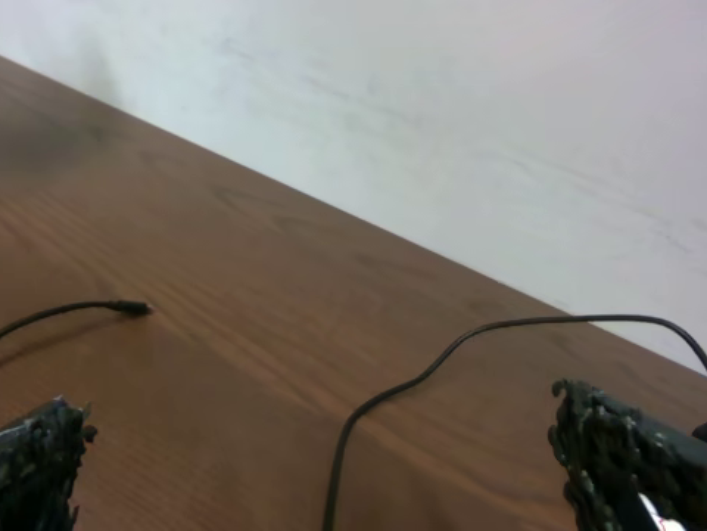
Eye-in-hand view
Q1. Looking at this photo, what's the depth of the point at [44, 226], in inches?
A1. Around 15.7 inches

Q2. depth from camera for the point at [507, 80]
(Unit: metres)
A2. Around 0.520 metres

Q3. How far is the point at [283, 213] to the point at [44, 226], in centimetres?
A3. Around 26.3 centimetres

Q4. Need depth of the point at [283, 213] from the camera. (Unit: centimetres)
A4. Around 57.9 centimetres

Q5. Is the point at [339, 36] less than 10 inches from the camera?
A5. No

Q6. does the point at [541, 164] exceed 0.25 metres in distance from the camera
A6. Yes

